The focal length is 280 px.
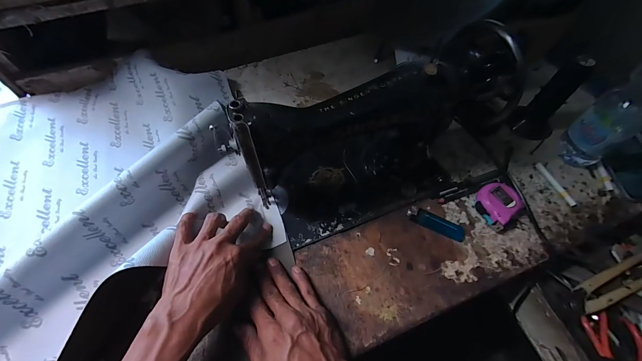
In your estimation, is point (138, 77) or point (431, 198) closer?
point (431, 198)

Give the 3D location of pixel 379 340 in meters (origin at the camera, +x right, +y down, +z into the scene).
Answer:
(0.072, 0.199, 0.346)

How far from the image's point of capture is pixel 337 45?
2.115 feet

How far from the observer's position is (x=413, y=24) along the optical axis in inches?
22.95

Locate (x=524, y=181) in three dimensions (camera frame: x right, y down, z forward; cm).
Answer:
(33.5, 0.2, 46.1)

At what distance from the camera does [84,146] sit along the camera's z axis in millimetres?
503

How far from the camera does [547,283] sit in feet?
1.548

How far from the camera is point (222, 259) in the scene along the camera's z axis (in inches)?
12.57

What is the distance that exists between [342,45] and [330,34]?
0.073 metres

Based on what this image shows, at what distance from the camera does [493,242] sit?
40.9 cm

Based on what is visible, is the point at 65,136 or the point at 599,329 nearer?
the point at 599,329

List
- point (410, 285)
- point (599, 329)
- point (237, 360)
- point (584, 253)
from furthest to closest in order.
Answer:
point (584, 253) → point (599, 329) → point (410, 285) → point (237, 360)

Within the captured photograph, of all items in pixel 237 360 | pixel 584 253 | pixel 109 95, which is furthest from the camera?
pixel 109 95

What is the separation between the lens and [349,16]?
0.655 metres

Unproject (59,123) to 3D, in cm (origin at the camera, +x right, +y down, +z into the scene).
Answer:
(-49.2, -10.8, 52.6)

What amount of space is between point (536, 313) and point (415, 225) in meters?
0.247

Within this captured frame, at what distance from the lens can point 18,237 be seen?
16.30 inches

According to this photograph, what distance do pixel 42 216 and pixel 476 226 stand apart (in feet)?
2.177

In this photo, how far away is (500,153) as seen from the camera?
0.486 meters

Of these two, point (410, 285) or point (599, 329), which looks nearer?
point (410, 285)

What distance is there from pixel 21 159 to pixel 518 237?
0.821m

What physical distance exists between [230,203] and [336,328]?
23.1 centimetres

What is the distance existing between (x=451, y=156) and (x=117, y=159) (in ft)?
1.901
